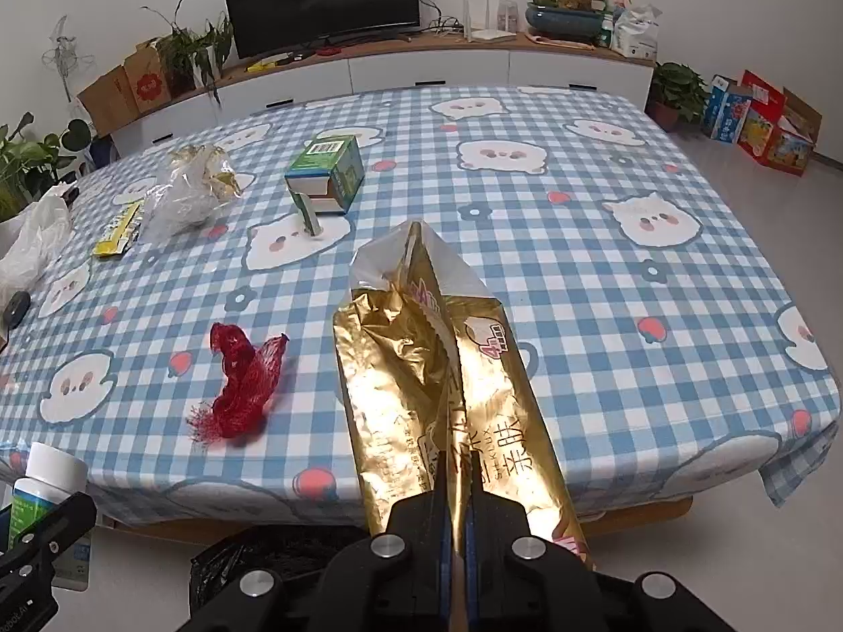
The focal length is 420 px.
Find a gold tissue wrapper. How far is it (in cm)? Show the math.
Location: (430, 363)
Edges: (360, 483), (550, 443)
Size in the image = sqrt((550 - 360)**2 + (483 - 443)**2) = 194 px
True size ~ 5.9 cm
Distance = focal length * true size / size in the image = 420 * 5.9 / 194 = 12.8 cm
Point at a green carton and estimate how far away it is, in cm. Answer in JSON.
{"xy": [325, 178], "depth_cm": 32.2}
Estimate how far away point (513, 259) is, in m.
0.320
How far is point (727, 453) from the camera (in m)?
0.231
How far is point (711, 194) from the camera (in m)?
0.395
